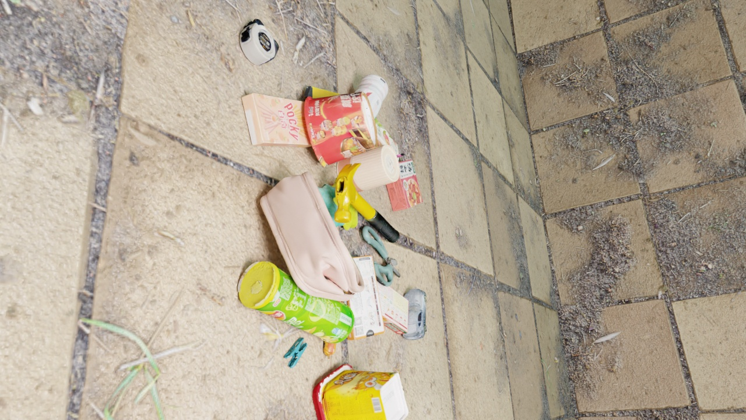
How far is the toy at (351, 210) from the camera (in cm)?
105.9
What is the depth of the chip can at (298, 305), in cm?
84.3
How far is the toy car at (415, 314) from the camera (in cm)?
120.4
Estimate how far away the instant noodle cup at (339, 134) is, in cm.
100.8
